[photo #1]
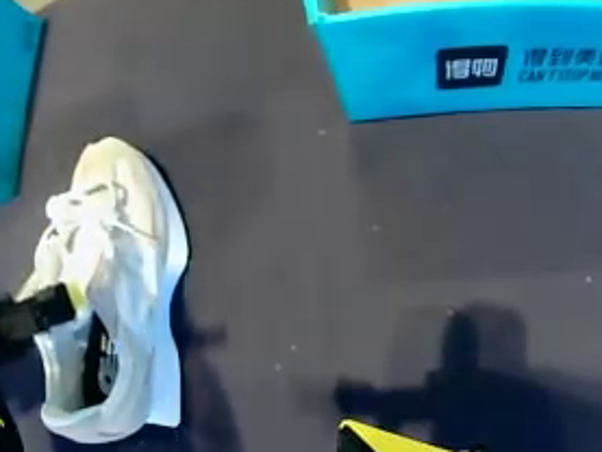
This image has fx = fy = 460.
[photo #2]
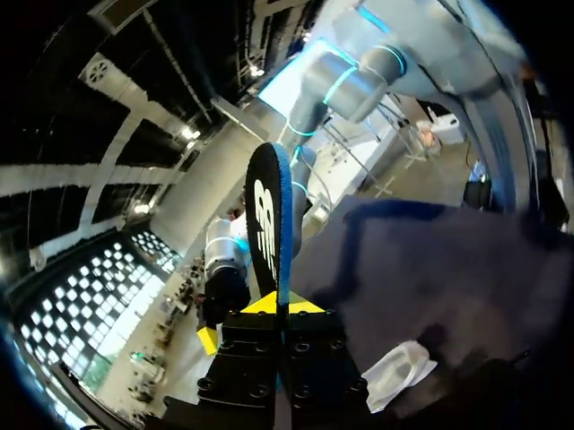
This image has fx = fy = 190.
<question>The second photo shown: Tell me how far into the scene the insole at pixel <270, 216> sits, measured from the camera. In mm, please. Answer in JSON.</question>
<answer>{"answer_mm": 117}</answer>
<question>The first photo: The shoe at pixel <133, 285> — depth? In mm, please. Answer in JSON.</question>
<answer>{"answer_mm": 347}</answer>
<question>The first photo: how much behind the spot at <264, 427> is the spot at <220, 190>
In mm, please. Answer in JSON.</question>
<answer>{"answer_mm": 65}</answer>
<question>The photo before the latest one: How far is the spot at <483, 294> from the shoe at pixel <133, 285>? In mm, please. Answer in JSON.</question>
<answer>{"answer_mm": 283}</answer>
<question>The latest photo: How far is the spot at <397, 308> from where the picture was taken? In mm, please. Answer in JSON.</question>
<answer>{"answer_mm": 388}</answer>
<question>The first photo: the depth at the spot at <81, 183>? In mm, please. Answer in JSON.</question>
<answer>{"answer_mm": 379}</answer>
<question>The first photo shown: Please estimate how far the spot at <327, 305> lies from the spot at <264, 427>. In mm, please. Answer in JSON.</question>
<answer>{"answer_mm": 115}</answer>
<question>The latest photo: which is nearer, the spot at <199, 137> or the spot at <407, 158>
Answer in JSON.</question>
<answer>{"answer": "spot at <407, 158>"}</answer>
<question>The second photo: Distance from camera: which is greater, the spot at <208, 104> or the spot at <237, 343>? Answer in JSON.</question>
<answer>{"answer": "spot at <208, 104>"}</answer>
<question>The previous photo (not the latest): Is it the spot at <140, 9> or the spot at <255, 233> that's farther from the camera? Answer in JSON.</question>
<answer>{"answer": "spot at <140, 9>"}</answer>
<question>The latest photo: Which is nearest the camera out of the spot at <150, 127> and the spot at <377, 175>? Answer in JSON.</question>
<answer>{"answer": "spot at <377, 175>"}</answer>
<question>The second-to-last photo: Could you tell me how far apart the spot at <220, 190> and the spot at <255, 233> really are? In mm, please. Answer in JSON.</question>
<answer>{"answer_mm": 56}</answer>
